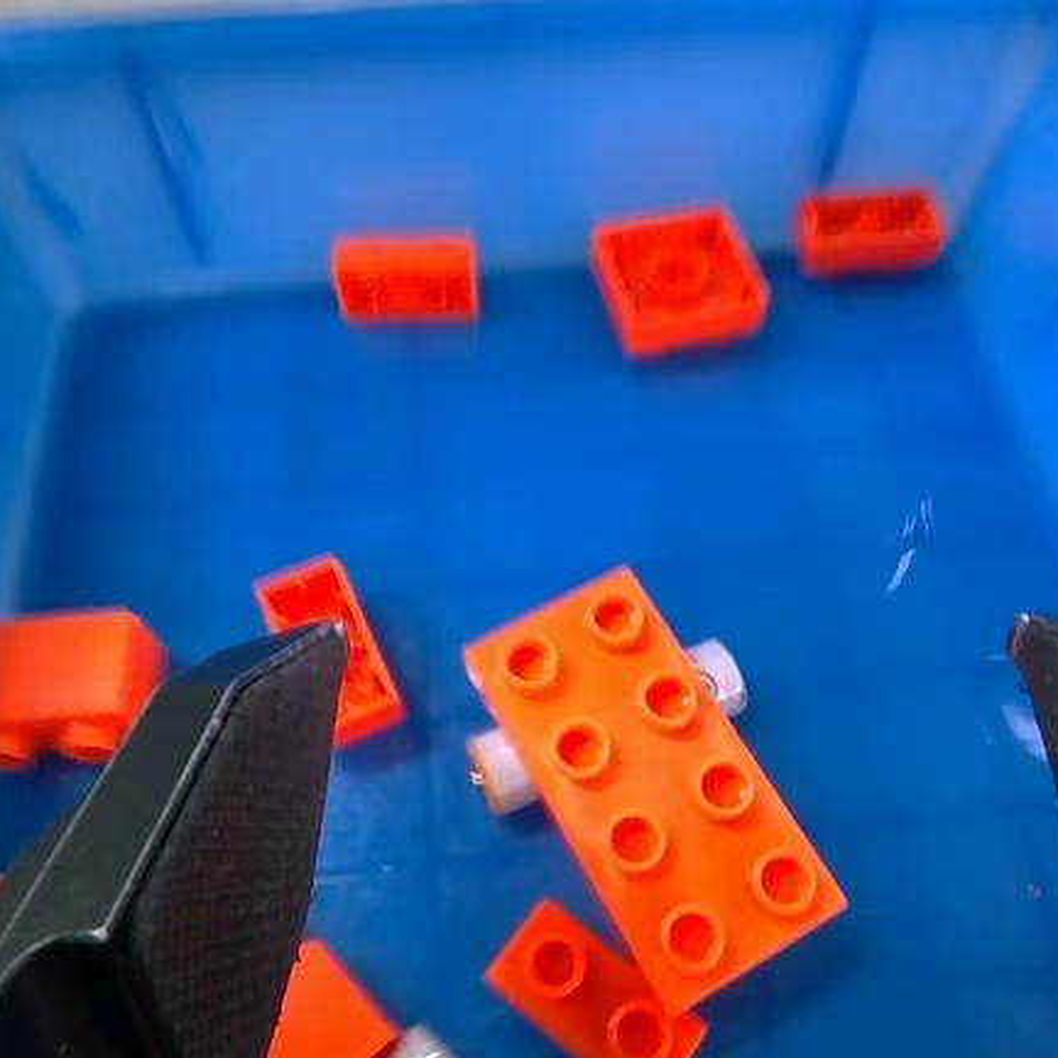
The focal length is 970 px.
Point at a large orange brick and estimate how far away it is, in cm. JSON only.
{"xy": [657, 784], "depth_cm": 15.1}
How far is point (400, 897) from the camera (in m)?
0.160
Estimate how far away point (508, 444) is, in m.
0.207
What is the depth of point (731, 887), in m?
0.143
